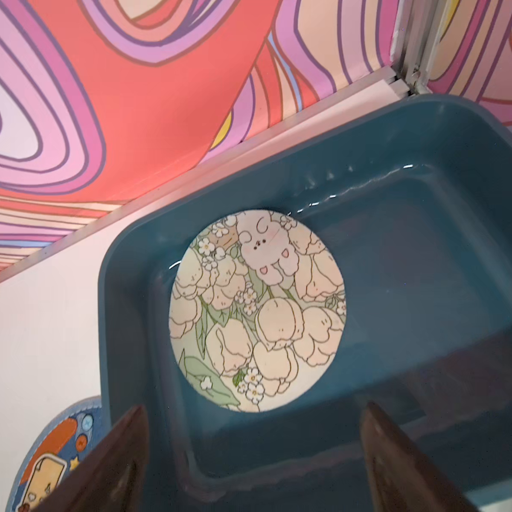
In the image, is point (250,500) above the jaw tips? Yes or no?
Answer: No
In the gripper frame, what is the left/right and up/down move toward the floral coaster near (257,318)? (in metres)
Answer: Left by 0.001 metres, down by 0.084 metres
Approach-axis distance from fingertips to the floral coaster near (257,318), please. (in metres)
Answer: 0.156 metres
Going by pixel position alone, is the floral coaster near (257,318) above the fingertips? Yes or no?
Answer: Yes
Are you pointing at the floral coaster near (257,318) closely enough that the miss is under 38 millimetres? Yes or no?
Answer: No
